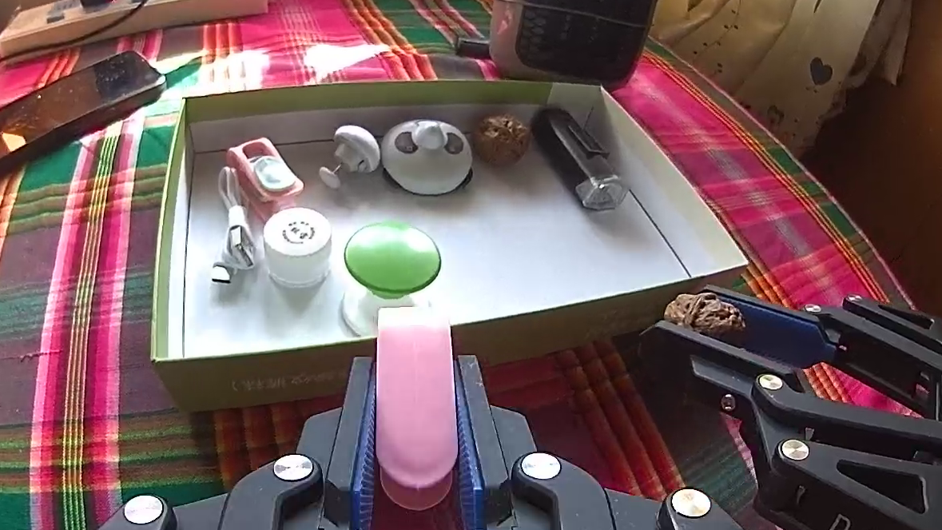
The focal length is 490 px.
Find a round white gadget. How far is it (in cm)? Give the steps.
Location: (427, 155)
Edges: (382, 157), (472, 157)
Span in pixels = 472 − 382 = 90 px
True span ≈ 4.5 cm
Depth = focal length × true span ÷ span in pixels = 490 × 4.5 ÷ 90 = 24.5 cm
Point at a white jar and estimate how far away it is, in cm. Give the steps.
Location: (297, 243)
Edges: (297, 207), (297, 289)
Span in pixels = 289 − 207 = 82 px
True span ≈ 3.3 cm
Depth = focal length × true span ÷ span in pixels = 490 × 3.3 ÷ 82 = 19.7 cm
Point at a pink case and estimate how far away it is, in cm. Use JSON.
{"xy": [265, 175], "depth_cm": 20.0}
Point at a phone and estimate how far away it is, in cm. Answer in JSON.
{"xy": [45, 119], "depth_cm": 23.2}
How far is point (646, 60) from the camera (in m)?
0.43
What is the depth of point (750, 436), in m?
0.10
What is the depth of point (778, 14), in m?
0.53
